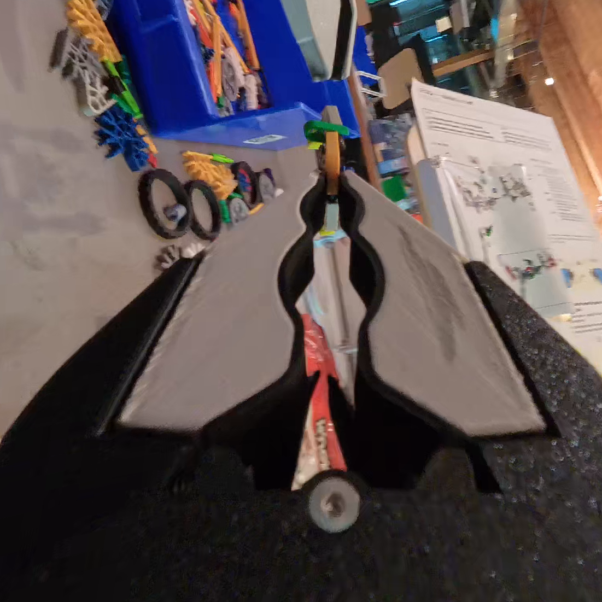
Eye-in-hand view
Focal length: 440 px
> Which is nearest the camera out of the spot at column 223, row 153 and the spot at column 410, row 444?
The spot at column 410, row 444
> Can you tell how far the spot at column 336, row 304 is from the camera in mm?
633 millimetres
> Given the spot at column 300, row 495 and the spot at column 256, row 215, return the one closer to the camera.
The spot at column 300, row 495
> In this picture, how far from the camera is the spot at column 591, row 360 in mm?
484 millimetres
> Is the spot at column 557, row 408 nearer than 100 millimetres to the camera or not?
Yes
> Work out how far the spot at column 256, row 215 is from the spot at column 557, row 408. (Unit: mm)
75 millimetres
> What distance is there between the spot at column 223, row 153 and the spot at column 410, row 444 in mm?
352 millimetres
